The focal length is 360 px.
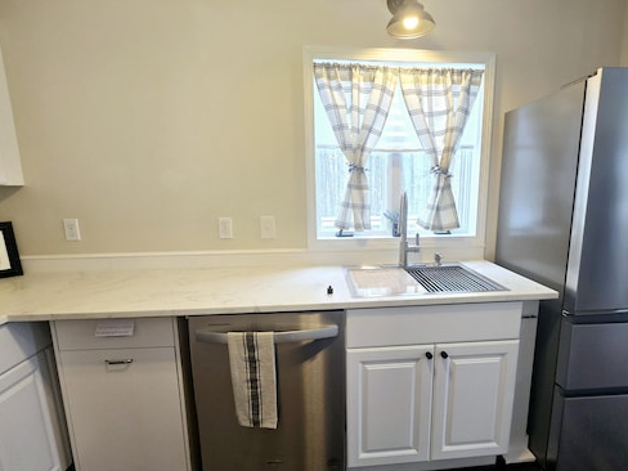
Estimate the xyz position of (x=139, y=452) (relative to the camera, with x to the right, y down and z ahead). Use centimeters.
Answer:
(-74, 93, 153)

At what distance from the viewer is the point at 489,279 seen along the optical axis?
65.3 inches

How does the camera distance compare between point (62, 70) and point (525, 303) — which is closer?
point (525, 303)

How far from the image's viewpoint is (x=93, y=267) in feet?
6.70

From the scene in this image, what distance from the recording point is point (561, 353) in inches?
56.9

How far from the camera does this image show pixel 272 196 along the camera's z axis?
2.03 metres

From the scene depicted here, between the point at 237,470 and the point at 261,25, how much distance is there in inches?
83.7

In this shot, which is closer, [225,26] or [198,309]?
[198,309]

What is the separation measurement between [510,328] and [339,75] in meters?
1.51

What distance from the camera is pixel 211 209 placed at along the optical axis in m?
2.03

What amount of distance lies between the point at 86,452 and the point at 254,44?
2.05 meters

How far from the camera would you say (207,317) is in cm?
142

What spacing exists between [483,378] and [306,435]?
82 cm

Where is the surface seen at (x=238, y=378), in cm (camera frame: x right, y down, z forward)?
(-30, 58, 141)

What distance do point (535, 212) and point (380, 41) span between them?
119cm

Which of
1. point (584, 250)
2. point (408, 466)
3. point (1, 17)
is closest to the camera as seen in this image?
point (584, 250)

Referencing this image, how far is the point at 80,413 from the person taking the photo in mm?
1514

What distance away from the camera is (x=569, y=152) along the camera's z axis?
142 centimetres

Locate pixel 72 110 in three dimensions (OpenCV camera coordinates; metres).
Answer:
(-1.20, -0.62, 1.96)

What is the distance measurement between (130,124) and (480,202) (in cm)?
196

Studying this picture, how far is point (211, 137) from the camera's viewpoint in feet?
6.52

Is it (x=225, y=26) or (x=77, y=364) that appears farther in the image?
(x=225, y=26)

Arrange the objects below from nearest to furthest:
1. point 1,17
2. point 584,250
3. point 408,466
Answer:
point 584,250 → point 408,466 → point 1,17
